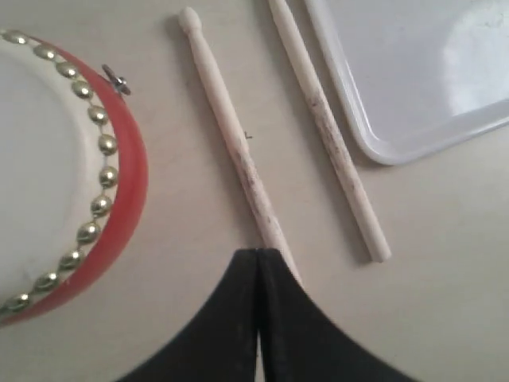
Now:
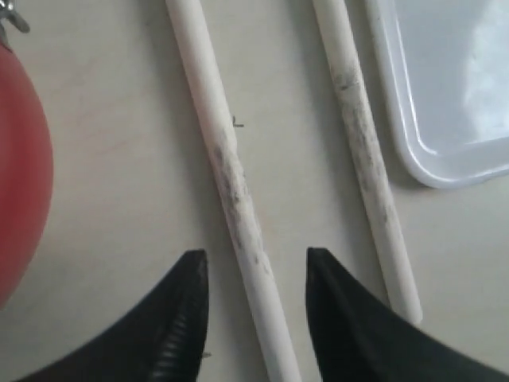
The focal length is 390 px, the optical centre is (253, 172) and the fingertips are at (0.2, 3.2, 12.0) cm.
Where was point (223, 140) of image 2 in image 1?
[239, 146]
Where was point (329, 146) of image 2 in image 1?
[310, 144]
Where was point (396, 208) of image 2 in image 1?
[360, 180]
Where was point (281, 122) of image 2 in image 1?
[276, 131]
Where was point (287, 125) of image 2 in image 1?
[280, 133]
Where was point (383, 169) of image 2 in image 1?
[348, 155]
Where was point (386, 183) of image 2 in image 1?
[351, 164]
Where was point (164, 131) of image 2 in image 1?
[203, 145]
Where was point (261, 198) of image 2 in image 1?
[270, 182]
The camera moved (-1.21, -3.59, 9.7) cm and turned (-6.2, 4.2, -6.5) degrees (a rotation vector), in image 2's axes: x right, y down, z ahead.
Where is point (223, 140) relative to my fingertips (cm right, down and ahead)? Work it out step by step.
Same point in image 1: (239, 146)
Lens distortion: small
With the camera's turn undone = (239, 146) rotated by (6.2, -4.2, 6.5) degrees = (215, 100)
Parallax in y = 100 − 140 = -40 px
Pixels from centre = 100 − 172 = -72 px
Depth = (focal length × move down − pixels from centre × move ahead) / parallax = (390 × (-3.59) − (-72) × 9.7) / (-40) = (-1400.1 − (-698.4)) / (-40) = -701.7 / (-40) = 17.5 cm
Right of the camera = (x − centre x) × depth / focal length = (223 − 253) × 17.5 / 390 = -1.3 cm
Down from the camera = (y − centre y) × depth / focal length = (140 − 172) × 17.5 / 390 = -1.4 cm
From the fingertips = (right, down, depth) − fingertips = (-1.3, -1.4, 17.5) − (0.2, 3.2, 12.0) = (-1.5, -4.6, 5.5) cm
If I closed now, would that point be between the fingertips? no
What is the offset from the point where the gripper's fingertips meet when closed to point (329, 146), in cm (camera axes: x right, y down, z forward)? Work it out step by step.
Same point in image 1: (310, 144)
Lens distortion: small
With the camera's turn undone = (310, 144) rotated by (6.2, -4.2, 6.5) degrees = (287, 107)
Parallax in x = 287 − 329 = -42 px
Pixels from centre = 287 − 253 = 34 px
Depth = (focal length × move right − pixels from centre × move ahead) / parallax = (390 × (-1.21) − 34 × 9.7) / (-42) = (-471.9 − 329.8) / (-42) = -801.7 / (-42) = 19.1 cm
Right of the camera = (x − centre x) × depth / focal length = (329 − 253) × 19.1 / 390 = 3.7 cm
Down from the camera = (y − centre y) × depth / focal length = (146 − 172) × 19.1 / 390 = -1.3 cm
From the fingertips = (right, down, depth) − fingertips = (3.7, -1.3, 19.1) − (0.2, 3.2, 12.0) = (3.5, -4.5, 7.1) cm
If I closed now, would that point be between the fingertips? no
